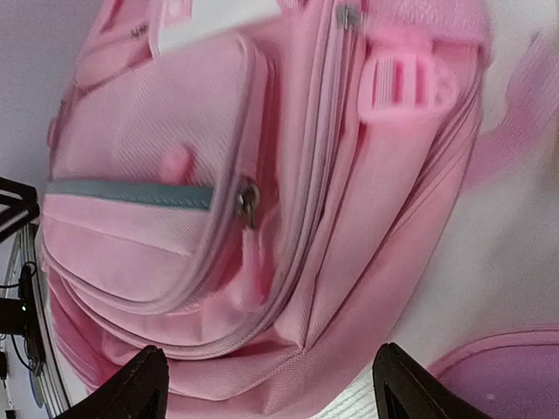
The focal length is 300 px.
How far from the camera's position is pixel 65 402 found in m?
0.29

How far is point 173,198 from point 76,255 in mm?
106

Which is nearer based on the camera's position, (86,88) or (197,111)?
(197,111)

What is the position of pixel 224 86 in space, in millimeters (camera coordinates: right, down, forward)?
(-24, -60, 136)

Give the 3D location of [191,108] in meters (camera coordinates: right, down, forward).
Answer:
(-0.042, -0.053, 0.146)

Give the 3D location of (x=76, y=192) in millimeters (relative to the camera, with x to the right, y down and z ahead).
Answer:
(-135, -12, 177)

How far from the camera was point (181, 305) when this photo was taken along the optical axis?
0.14m

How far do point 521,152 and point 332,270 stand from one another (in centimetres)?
11.1

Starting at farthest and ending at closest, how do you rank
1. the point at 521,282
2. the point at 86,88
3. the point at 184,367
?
the point at 86,88 > the point at 184,367 > the point at 521,282

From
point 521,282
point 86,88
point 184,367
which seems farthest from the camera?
point 86,88

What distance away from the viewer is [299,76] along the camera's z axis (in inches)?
5.03

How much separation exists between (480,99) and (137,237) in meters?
0.19

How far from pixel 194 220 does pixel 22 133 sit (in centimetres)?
46.4

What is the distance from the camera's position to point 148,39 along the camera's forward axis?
192 millimetres

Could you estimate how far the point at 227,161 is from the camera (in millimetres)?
127

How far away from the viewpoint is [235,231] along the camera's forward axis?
5.14 inches

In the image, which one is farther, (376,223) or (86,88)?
(86,88)

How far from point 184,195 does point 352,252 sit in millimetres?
81

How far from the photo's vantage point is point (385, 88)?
120 millimetres

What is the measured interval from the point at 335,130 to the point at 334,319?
0.287ft

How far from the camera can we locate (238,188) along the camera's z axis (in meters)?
0.13

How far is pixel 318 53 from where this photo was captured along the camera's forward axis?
123mm

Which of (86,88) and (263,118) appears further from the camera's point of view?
(86,88)
